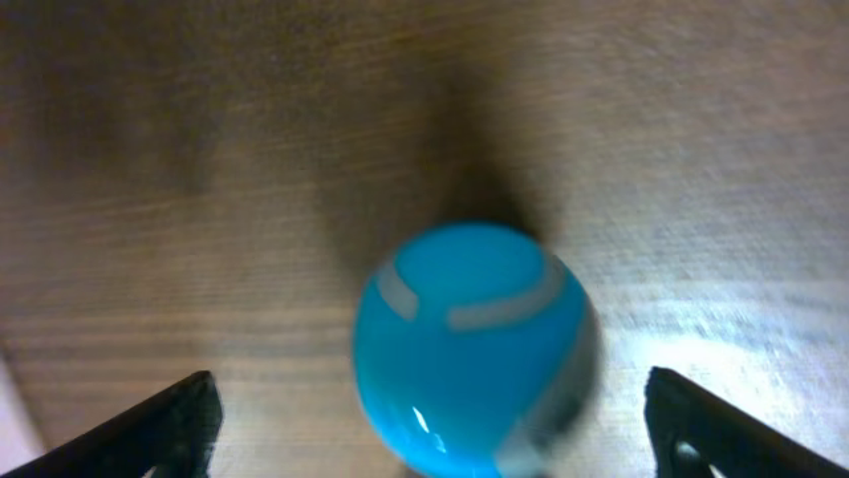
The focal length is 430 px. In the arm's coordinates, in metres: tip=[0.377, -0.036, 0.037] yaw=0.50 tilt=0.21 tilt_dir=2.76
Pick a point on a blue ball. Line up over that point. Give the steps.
Blue ball: at (475, 306)
Where the gripper would land: (419, 395)
Gap right in the image ≈ 0.011 m
Gap up in the image ≈ 0.022 m
Image right, in the arm's axes = (cos(yaw), sin(yaw)) = (cos(0.50), sin(0.50)) = (0.878, 0.479)
Image up, in the arm's axes = (-sin(yaw), cos(yaw)) = (-0.479, 0.878)
Move = gap right * image right + gap up * image up = 0.011 * (0.878, 0.479) + 0.022 * (-0.479, 0.878) = (-0.001, 0.025) m
Target = tip + move = (0.377, -0.036) + (-0.001, 0.025) = (0.376, -0.011) m
Length of the move = sqrt((-0.001)^2 + 0.025^2) = 0.025 m
Lined up before moving (within 0.02 m)? 0.025 >= 0.02, so no
